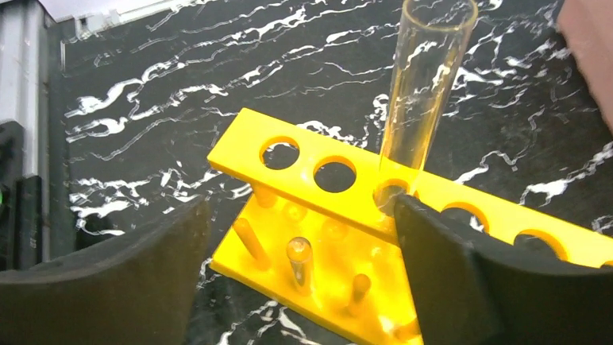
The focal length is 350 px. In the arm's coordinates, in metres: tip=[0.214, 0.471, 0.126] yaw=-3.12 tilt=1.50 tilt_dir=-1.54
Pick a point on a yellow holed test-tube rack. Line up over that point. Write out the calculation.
Yellow holed test-tube rack: pixel (307, 247)
Spot straight below the gripper: (312, 270)
Offset right in the picture ≈ 0.001 m
Offset up in the picture ≈ -0.011 m (measured parallel to the ground, though from here the point appears above the landing spot)
Picture right, in the arm's axes = (cos(yaw), sin(yaw)) = (cos(-3.12), sin(-3.12)) = (-1.000, -0.022)
Picture up, in the arm's axes = (-sin(yaw), cos(yaw)) = (0.022, -1.000)
Move = offset right * picture right + offset up * picture up = 0.001 * (-1.000, -0.022) + (-0.011) * (0.022, -1.000) = (-0.001, 0.011) m
Goal = tip + move = (0.214, 0.471) + (-0.001, 0.011) = (0.213, 0.482) m
Length of the move = sqrt((-0.001)^2 + 0.011^2) = 0.011 m
Lined up before moving (within 0.02 m)? 0.011 < 0.02, so yes
